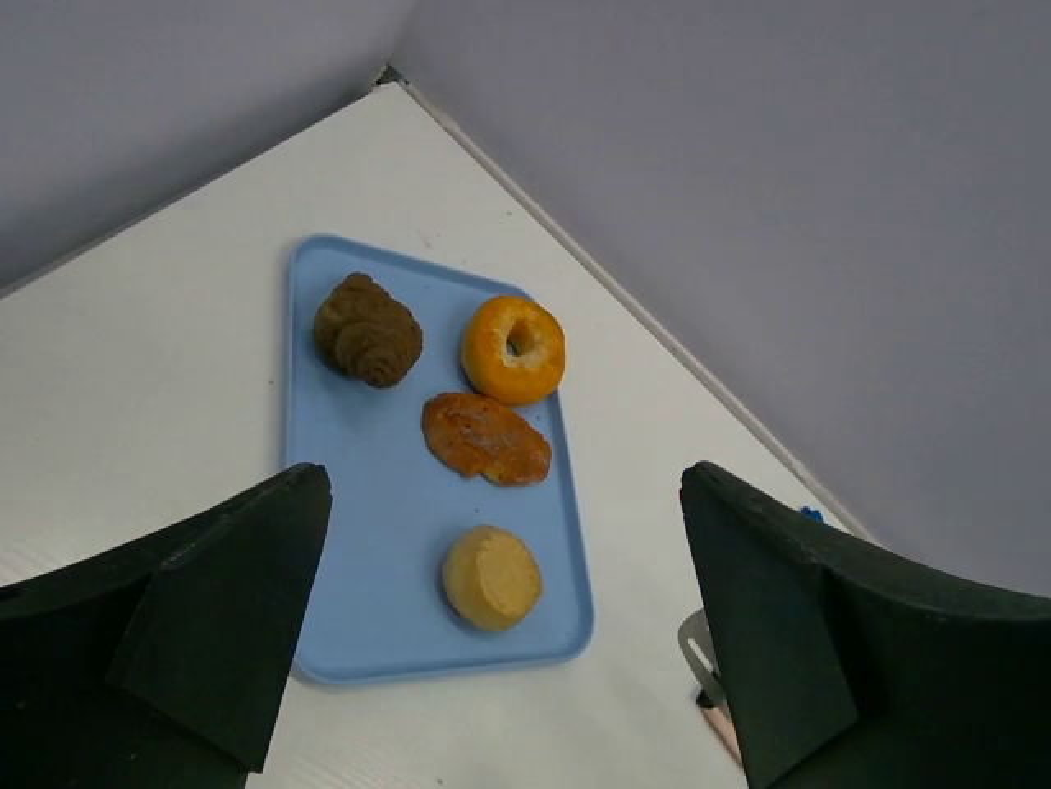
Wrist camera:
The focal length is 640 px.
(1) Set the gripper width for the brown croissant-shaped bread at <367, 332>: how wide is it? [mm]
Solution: approximately 70 millimetres
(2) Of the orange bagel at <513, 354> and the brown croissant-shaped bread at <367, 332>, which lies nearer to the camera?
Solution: the brown croissant-shaped bread
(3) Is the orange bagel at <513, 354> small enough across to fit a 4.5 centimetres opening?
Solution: nope
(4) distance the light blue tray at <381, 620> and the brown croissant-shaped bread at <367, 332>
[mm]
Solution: approximately 177 millimetres
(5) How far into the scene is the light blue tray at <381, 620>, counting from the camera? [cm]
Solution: approximately 39 centimetres
